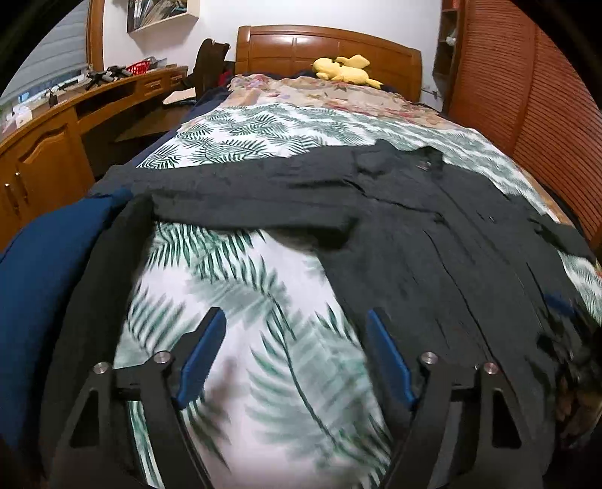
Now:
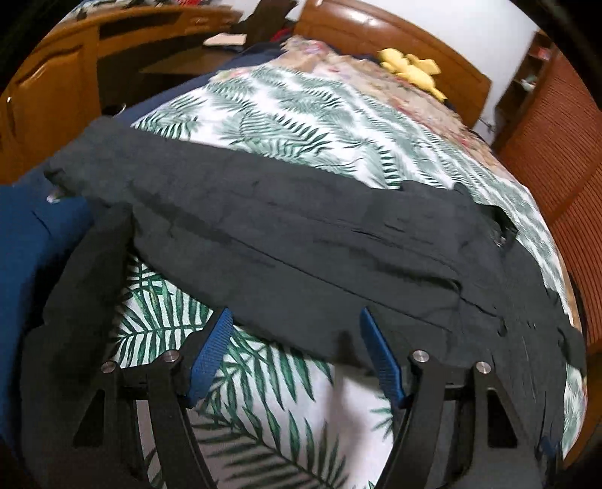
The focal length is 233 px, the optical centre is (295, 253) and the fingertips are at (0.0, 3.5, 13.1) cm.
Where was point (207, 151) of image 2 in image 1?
[187, 169]
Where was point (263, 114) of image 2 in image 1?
[218, 143]
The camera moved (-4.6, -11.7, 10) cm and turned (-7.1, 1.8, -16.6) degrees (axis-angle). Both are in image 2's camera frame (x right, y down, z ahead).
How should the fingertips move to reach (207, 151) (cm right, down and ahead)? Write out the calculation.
Same point in image 1: (187, 169)
Lens distortion: too large to triangulate
Depth ≈ 18.0 cm
Right of the camera ≈ -7.8 cm
Down from the camera ≈ -8.9 cm
From the fingertips = (right, down, depth) − fingertips = (-7.8, -8.9, 18.0) − (0.0, 3.5, 13.1) = (-7.8, -12.4, 4.9) cm
Would the fingertips close on that exact spot? no
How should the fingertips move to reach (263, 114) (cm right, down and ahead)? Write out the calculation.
Same point in image 1: (218, 143)
Lens distortion: too large to triangulate
Depth ≈ 27.4 cm
Right of the camera ≈ -4.4 cm
Down from the camera ≈ -18.8 cm
From the fingertips = (right, down, depth) − fingertips = (-4.4, -18.8, 27.4) − (0.0, 3.5, 13.1) = (-4.4, -22.3, 14.3) cm
Would the fingertips close on that exact spot? no
